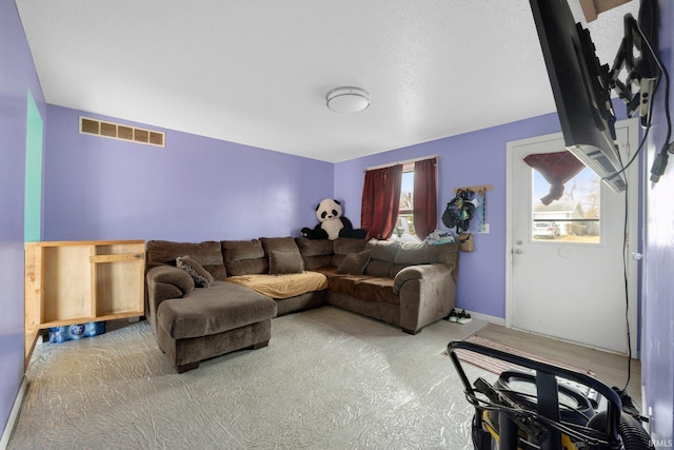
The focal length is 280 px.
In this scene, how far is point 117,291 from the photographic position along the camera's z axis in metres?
2.69

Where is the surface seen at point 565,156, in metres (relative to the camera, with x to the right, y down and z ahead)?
(2.32, -0.70, 2.88)

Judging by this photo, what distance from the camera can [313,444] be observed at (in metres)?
1.49

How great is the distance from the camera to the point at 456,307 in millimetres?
3689

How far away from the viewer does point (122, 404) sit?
5.83ft

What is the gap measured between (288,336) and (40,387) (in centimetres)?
180

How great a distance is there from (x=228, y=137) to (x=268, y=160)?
738 mm

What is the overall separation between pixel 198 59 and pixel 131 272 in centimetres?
205

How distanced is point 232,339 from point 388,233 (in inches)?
111

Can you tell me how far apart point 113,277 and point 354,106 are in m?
2.79

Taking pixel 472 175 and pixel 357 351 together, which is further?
pixel 472 175

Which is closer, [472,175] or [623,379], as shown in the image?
[623,379]

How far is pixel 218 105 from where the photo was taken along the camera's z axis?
294 centimetres

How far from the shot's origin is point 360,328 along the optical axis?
313cm

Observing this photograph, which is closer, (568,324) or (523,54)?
(523,54)

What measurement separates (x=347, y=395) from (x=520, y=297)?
2.37 meters

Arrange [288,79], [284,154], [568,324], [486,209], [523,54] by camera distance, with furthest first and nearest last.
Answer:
[284,154]
[486,209]
[568,324]
[288,79]
[523,54]

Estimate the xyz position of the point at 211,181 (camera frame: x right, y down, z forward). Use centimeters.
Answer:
(-177, -61, 398)

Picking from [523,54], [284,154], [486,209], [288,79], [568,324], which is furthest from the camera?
[284,154]

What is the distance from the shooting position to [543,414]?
0.66 metres

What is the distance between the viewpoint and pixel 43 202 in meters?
2.88

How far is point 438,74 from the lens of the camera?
2.28 metres

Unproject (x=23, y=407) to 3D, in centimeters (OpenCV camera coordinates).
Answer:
(-191, 111, 172)
